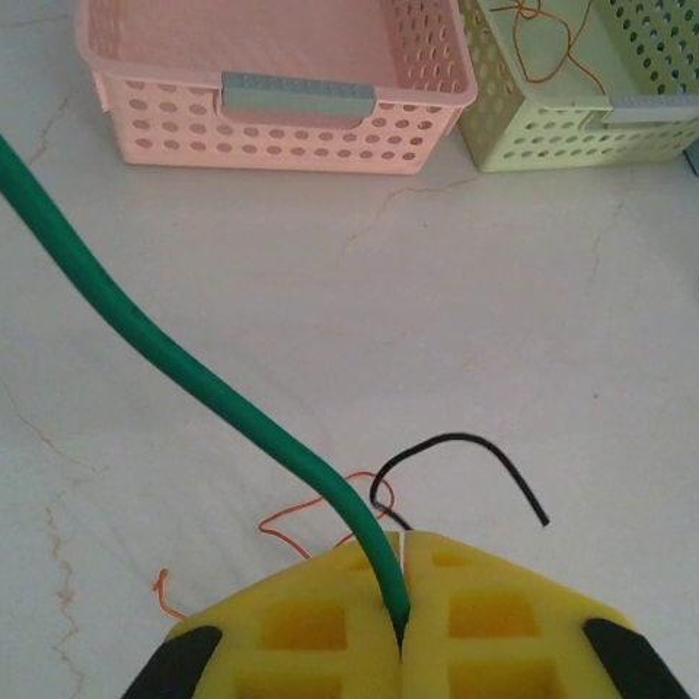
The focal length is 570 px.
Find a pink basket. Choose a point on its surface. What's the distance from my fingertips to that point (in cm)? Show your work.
Where the fingertips would meet: at (403, 561), depth ≈ 9.4 cm
Pink basket: at (340, 86), depth ≈ 30.0 cm
Forward = object depth - fingertip depth = 30.0 - 9.4 = 20.6 cm
Right of the fingertips ≈ -3.0 cm
Down from the fingertips ≈ -17.3 cm
Distance = √(forward² + right² + down²) = √(20.6² + (-3.0)² + (-17.3)²) = 27.1 cm
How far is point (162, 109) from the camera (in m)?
0.30
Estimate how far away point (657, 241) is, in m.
0.45
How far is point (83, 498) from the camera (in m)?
0.27
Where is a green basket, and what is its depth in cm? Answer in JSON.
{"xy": [663, 58], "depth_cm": 47.7}
